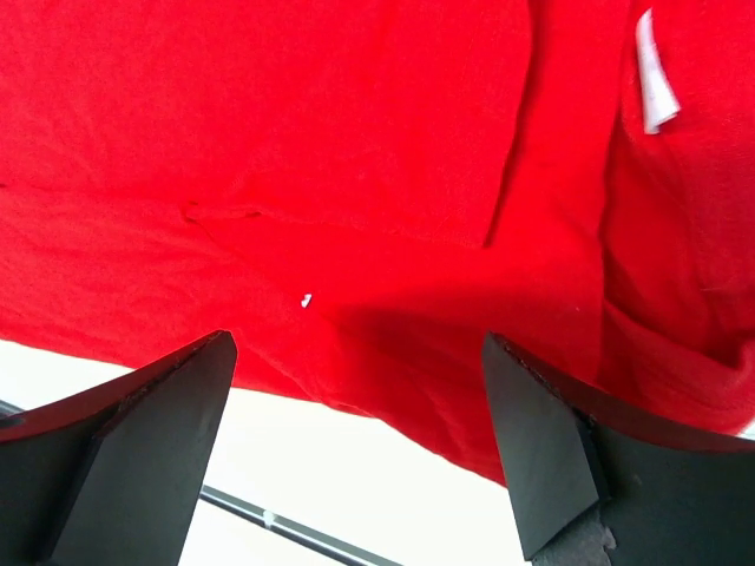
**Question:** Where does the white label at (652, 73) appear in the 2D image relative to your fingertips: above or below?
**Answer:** In the 2D image, the white label at (652, 73) is above the fingertips.

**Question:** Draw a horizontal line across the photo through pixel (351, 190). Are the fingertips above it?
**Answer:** No.

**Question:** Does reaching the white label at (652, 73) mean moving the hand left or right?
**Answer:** Hmm, right.

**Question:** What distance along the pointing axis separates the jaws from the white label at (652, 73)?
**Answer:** Roughly 4.1cm ahead of the tips.

